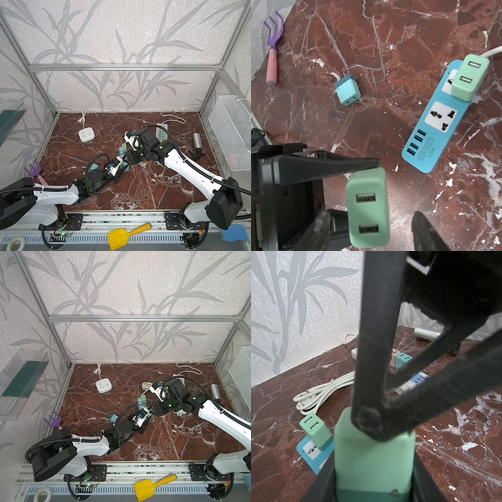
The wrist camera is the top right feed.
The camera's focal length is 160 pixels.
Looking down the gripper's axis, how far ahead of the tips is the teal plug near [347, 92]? about 25.7 cm
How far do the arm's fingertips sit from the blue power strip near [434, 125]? about 18.4 cm
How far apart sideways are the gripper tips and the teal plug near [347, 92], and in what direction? 3.8 cm left
